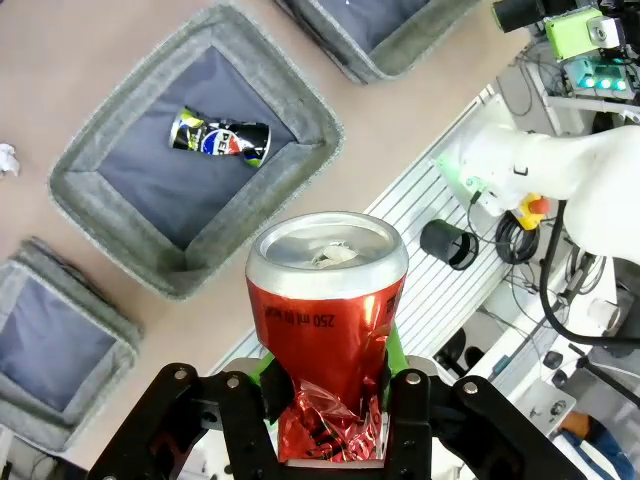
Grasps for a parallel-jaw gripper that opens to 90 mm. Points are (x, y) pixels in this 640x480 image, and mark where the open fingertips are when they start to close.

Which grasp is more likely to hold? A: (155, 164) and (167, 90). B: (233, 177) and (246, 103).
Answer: B

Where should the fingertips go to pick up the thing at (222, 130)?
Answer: [[213, 162], [225, 114]]

